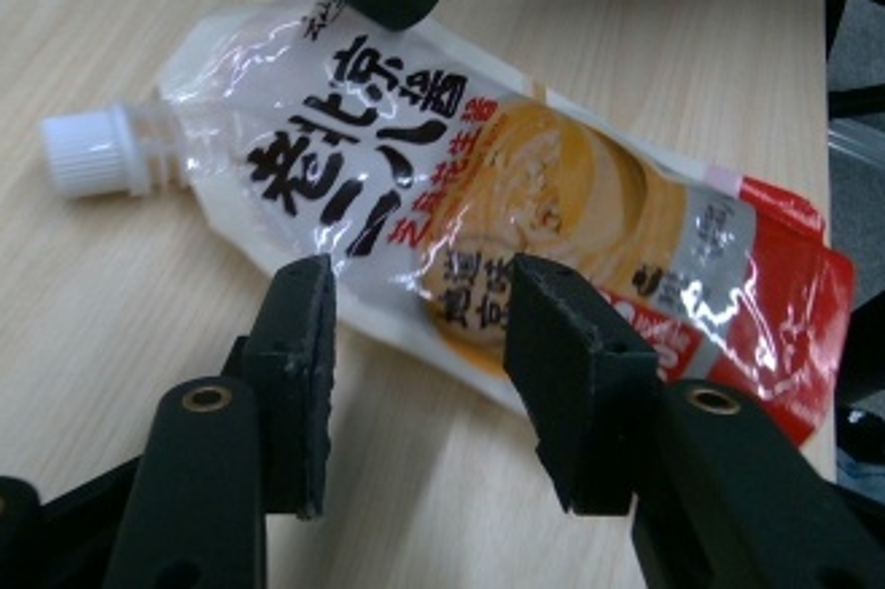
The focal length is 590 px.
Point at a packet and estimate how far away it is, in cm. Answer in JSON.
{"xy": [364, 146], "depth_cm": 14.3}
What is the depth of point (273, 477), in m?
0.073
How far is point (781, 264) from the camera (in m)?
0.121
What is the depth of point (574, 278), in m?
0.091
